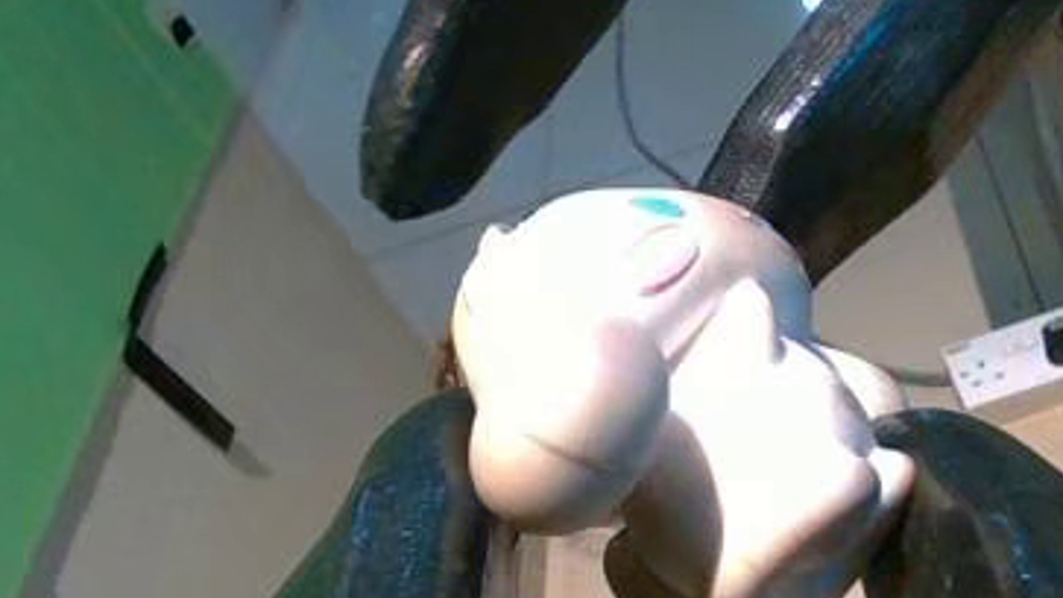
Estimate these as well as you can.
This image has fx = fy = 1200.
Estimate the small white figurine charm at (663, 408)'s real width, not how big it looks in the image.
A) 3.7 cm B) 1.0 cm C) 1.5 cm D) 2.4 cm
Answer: A
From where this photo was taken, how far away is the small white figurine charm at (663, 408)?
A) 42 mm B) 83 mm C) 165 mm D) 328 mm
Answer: B
